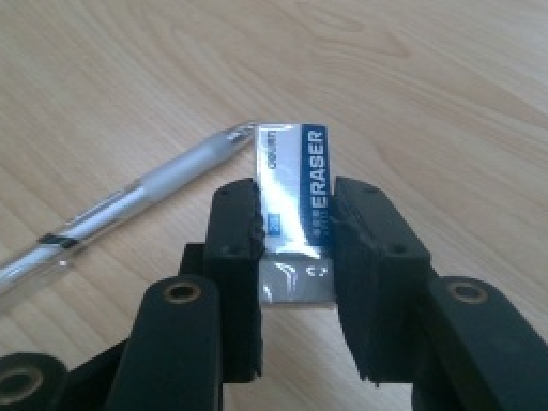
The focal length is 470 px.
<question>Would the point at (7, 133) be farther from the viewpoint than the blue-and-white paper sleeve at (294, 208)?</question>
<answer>yes</answer>
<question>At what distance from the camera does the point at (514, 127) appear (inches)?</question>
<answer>approx. 7.5 inches</answer>
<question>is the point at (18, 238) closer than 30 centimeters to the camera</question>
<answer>yes</answer>
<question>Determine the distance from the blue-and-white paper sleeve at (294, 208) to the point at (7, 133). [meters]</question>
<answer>approx. 0.166 meters</answer>
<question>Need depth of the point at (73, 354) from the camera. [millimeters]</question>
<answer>approx. 159 millimeters</answer>
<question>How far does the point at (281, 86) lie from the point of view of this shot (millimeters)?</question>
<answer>approx. 205 millimeters</answer>
